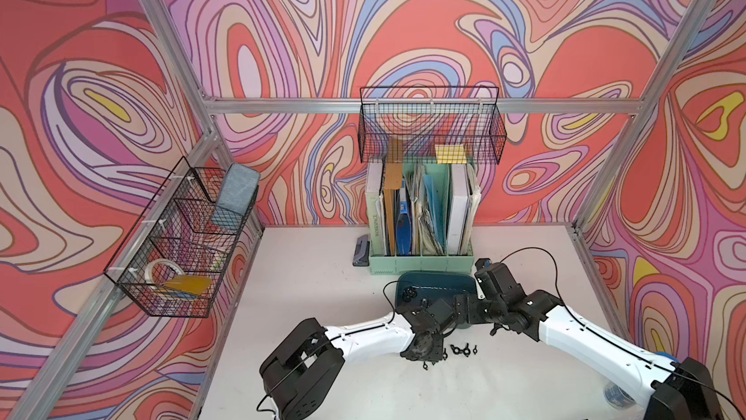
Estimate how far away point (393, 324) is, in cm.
60.3
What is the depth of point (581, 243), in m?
1.235
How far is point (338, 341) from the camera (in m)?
0.508
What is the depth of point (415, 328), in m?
0.630
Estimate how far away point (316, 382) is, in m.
0.464
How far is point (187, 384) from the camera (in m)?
0.859
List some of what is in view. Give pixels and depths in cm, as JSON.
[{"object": "grey stapler", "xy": [361, 257], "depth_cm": 108.4}, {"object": "grey blue sponge block", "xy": [238, 188], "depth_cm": 82.2}, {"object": "yellow pad in basket", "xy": [190, 284], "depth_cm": 68.2}, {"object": "mint green file organizer", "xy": [424, 227], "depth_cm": 96.5}, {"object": "white binder", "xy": [458, 192], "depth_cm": 93.8}, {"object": "white tape roll", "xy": [157, 262], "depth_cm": 70.6}]
